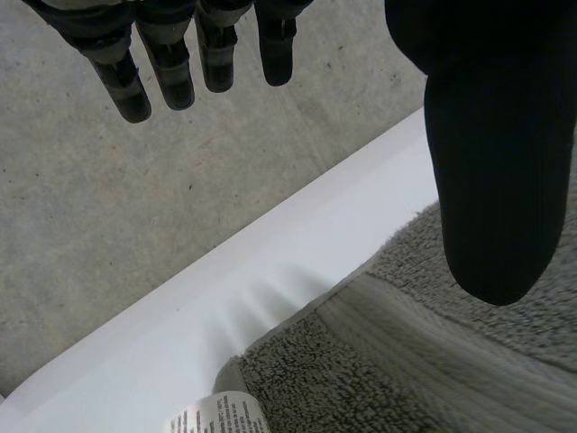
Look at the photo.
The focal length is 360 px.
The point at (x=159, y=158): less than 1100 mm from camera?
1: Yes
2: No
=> 1: Yes
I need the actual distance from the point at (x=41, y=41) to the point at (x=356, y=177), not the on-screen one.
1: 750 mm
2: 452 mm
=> 2: 452 mm
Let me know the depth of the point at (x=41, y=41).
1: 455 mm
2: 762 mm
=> 1: 455 mm
